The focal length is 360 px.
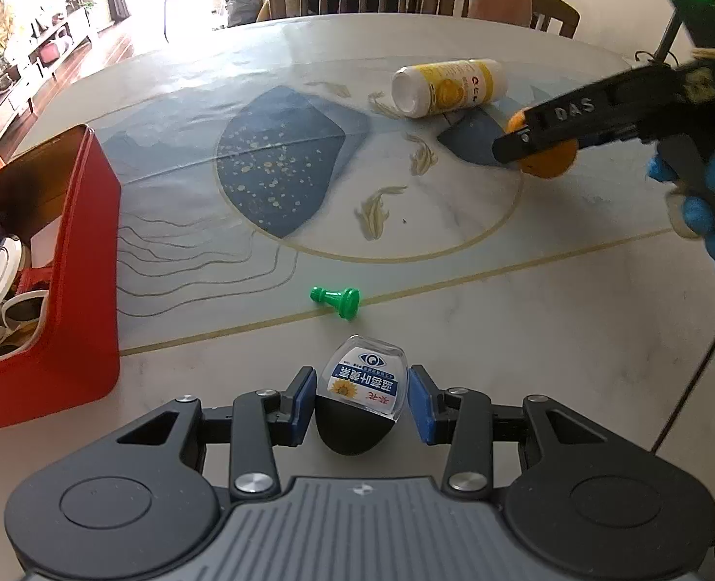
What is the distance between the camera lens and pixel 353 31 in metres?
0.386

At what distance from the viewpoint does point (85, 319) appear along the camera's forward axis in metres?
0.142

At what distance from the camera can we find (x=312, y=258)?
20.6 cm

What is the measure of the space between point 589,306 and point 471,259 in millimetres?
85

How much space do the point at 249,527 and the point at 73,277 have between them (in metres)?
0.159

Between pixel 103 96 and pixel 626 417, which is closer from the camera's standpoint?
pixel 626 417

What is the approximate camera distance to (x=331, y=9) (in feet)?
2.552

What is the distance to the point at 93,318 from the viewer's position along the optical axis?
15.1cm

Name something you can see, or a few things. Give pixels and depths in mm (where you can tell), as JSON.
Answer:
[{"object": "orange", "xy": [556, 158]}, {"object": "small clear eye-drop bottle", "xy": [365, 382]}, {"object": "red box", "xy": [73, 275], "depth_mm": 140}]

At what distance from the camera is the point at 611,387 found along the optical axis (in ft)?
0.559

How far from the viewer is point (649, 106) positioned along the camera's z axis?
0.118 metres

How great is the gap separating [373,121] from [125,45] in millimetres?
3580

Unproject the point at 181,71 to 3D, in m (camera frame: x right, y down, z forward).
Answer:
(-0.206, -0.253, 0.332)

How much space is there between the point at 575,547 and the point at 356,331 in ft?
0.500

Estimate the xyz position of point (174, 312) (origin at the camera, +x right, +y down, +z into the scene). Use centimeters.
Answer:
(-10.2, 1.2, 18.6)

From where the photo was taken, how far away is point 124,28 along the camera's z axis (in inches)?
101.45

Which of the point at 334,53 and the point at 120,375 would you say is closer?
the point at 120,375

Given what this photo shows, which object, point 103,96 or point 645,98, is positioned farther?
point 103,96
